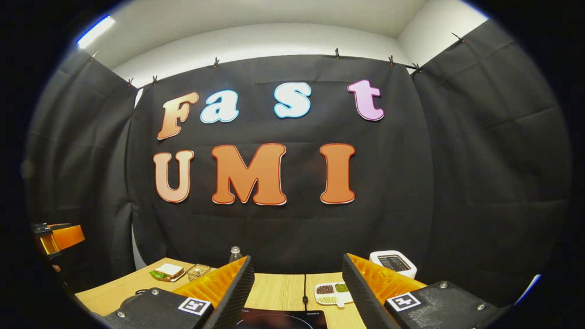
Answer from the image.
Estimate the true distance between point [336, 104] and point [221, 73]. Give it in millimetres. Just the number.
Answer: 749
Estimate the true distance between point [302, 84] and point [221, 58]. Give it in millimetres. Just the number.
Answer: 713
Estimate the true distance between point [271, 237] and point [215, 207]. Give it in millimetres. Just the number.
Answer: 325
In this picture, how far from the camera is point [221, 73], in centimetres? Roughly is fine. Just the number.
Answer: 100
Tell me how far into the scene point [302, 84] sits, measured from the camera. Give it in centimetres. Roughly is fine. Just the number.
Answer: 96
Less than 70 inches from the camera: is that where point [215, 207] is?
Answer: Yes
